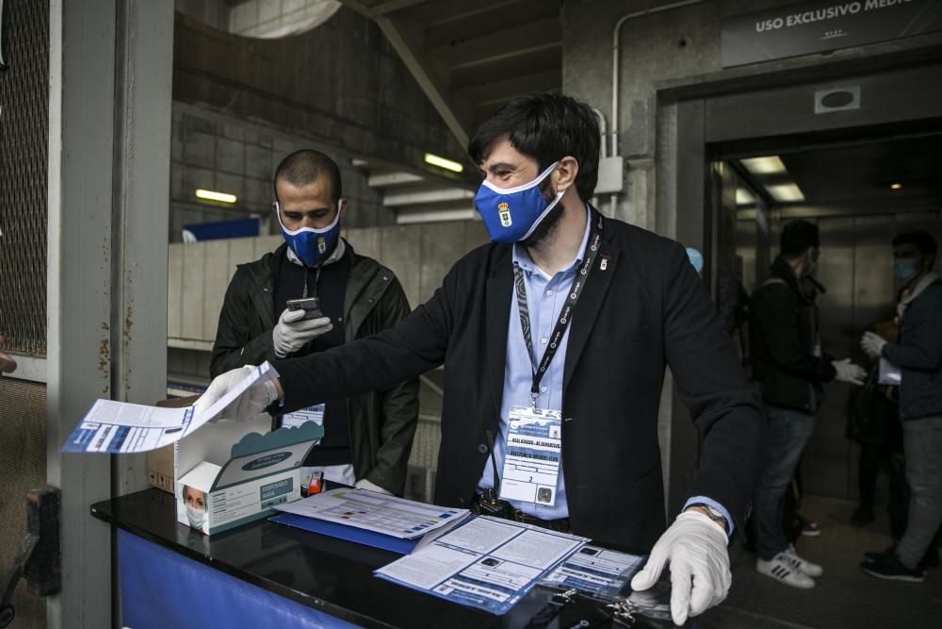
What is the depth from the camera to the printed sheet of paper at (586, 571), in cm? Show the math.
Opposite edges: (540, 583), (644, 560)
Physical span across the view ≈ 19.7 cm
Span in pixels = sqrt((644 - 540)^2 + (583 - 560)^2) = 107 px
Focal length ≈ 620 px
Distance = focal length * physical span / span in pixels = 620 * 19.7 / 107 = 114.1 cm
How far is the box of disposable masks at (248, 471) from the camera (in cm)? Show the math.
Opposite edges: (177, 445), (316, 444)
Physical span across the view ≈ 32.1 cm
Span in pixels = sqrt((316 - 177)^2 + (445 - 444)^2) = 139 px
Distance = focal length * physical span / span in pixels = 620 * 32.1 / 139 = 143.2 cm
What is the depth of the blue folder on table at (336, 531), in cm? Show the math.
Opposite edges: (270, 519), (415, 547)
Physical span across the view ≈ 31.2 cm
Span in pixels = sqrt((415 - 270)^2 + (547 - 519)^2) = 148 px
Distance = focal length * physical span / span in pixels = 620 * 31.2 / 148 = 130.7 cm
